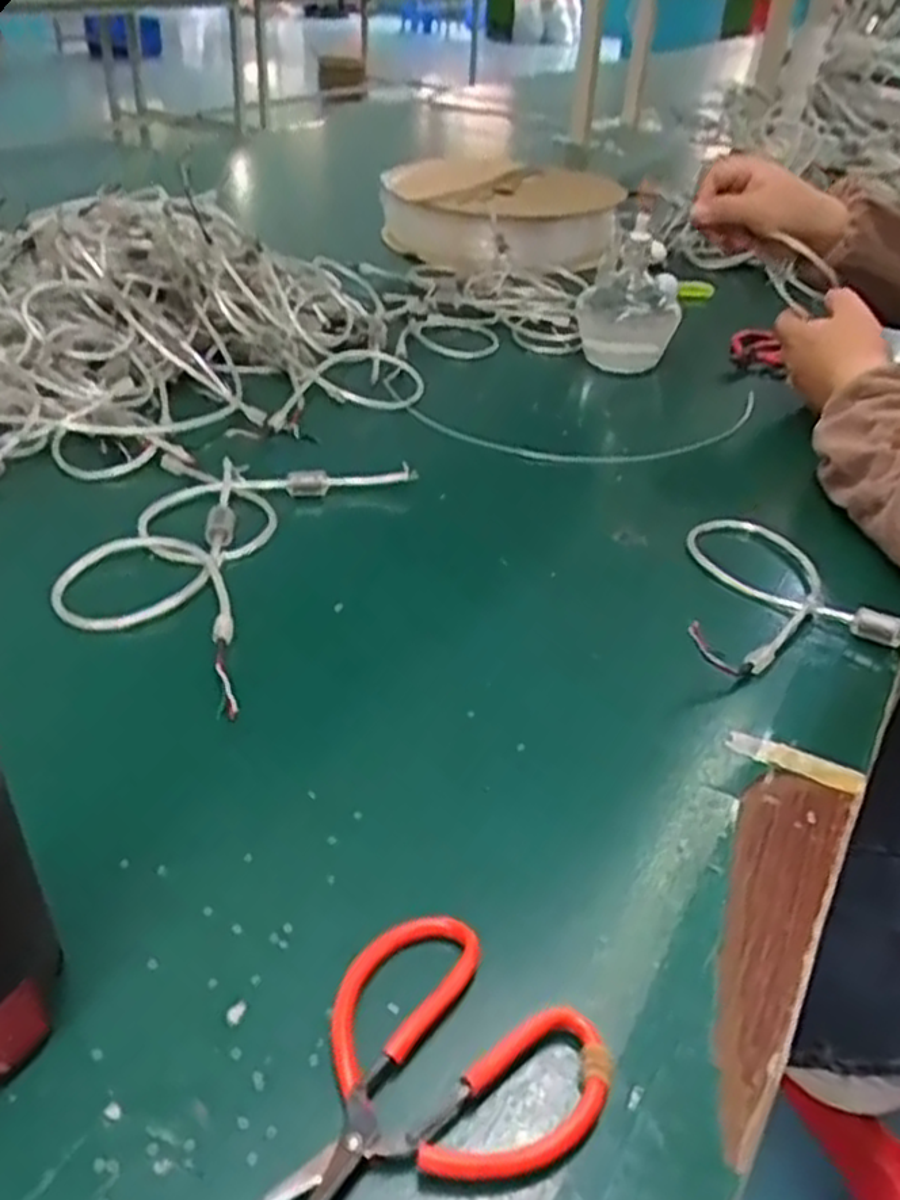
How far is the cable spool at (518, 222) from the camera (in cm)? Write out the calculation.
Endpoints: (380, 199), (625, 199)
True size: about 28.6 cm
Size in pixels = 625 - 380 = 245 px
Focal length: about 940 px
Depth = focal length * true size / size in pixels = 940 * 28.6 / 245 = 109.7 cm
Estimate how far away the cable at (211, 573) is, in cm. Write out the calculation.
Endpoints: (407, 465), (224, 710)
True size: about 18.4 cm
Size in pixels = sqrt((407 - 224)^2 + (710 - 465)^2) = 306 px
Depth = focal length * true size / size in pixels = 940 * 18.4 / 306 = 56.5 cm
